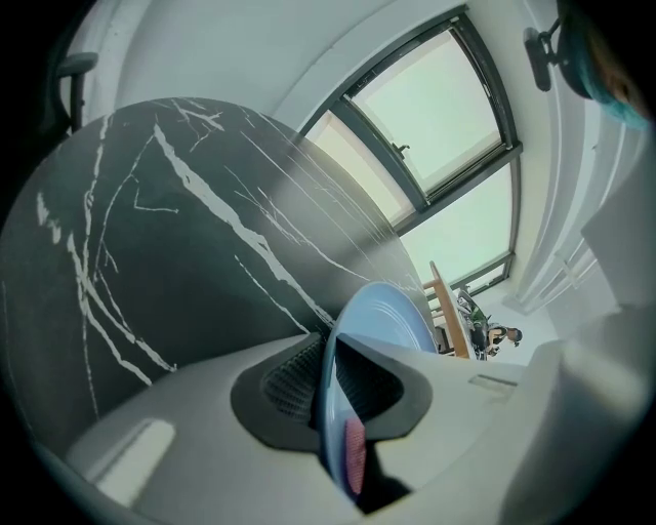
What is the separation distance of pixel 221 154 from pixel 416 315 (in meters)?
0.341

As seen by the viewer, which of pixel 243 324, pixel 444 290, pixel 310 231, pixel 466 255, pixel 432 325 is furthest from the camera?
pixel 466 255

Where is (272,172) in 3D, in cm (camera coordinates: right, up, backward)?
(-7.9, 12.4, -19.9)

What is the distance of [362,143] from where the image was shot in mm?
710

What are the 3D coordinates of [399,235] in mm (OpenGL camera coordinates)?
(552, 183, -1113)

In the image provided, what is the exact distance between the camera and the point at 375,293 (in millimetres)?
166

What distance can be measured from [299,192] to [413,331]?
27.4cm

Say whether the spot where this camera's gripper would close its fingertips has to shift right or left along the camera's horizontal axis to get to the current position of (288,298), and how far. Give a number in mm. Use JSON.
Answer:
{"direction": "left", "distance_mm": 40}

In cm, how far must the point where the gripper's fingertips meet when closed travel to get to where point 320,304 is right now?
3.9

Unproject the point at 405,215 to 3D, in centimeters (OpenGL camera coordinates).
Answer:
(58.1, 32.2, -105.4)

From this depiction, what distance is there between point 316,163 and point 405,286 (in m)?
0.374

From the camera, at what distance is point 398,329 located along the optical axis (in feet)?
0.631

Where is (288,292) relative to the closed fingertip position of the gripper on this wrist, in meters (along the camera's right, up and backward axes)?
(-0.041, 0.025, -0.017)

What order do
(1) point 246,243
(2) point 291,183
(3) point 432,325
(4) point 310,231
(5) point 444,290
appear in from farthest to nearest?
(5) point 444,290
(3) point 432,325
(2) point 291,183
(4) point 310,231
(1) point 246,243

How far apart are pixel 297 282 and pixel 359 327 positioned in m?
0.077

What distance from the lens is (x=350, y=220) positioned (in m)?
0.301

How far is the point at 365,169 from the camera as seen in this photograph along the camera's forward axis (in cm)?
83.6

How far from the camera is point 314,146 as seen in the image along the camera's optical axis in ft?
1.455

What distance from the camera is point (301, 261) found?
15.6cm

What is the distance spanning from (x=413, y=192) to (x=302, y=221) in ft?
3.247

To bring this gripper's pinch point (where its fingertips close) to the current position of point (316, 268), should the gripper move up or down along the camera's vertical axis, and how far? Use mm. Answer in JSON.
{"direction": "up", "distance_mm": 44}

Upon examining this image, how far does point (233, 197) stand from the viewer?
132 millimetres

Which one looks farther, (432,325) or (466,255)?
(466,255)

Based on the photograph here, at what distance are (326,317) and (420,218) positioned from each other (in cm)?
113.5

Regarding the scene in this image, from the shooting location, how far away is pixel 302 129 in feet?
1.943

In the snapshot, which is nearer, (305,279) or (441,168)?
(305,279)

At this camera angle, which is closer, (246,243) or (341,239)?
(246,243)
